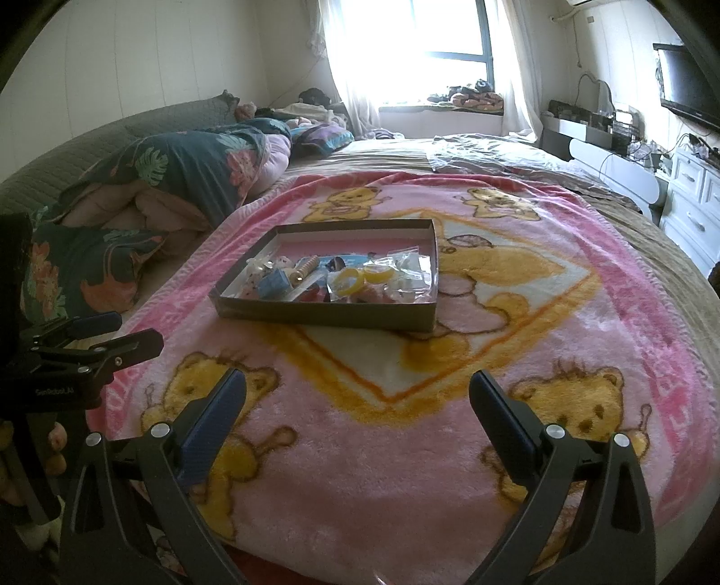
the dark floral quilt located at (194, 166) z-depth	512 millimetres
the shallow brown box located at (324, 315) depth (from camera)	311 millimetres
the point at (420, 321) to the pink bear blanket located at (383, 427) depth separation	78 millimetres
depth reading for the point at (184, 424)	71 millimetres
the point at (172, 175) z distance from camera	480 millimetres
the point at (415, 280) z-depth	310 millimetres
